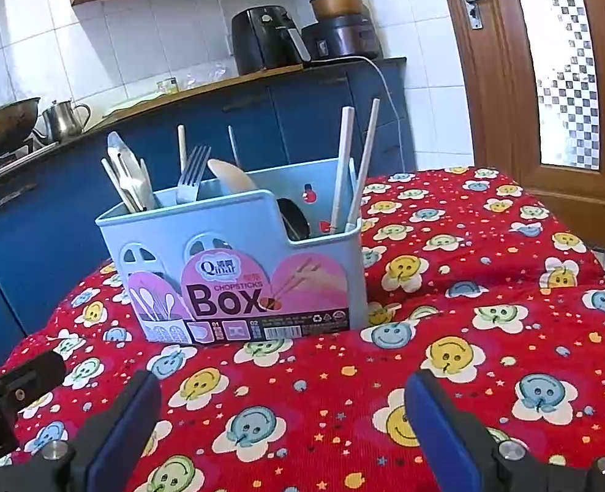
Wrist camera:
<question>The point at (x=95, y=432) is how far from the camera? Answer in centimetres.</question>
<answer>7.1</answer>
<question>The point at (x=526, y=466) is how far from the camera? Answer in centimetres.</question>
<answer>6.2</answer>
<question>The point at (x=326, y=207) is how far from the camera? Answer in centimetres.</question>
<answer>28.3</answer>
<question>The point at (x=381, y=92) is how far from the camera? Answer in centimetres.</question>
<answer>140.3</answer>
